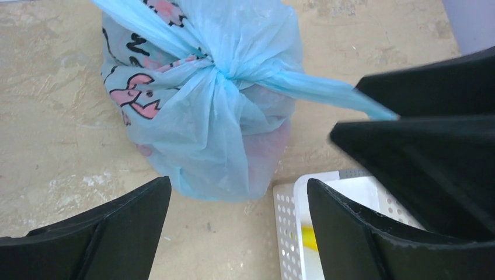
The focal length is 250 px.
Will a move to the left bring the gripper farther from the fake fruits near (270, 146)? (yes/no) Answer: Yes.
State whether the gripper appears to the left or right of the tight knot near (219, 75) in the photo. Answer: Right.
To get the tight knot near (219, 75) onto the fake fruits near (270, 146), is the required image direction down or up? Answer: Down.
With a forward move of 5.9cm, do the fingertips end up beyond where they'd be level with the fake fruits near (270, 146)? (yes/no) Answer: No.
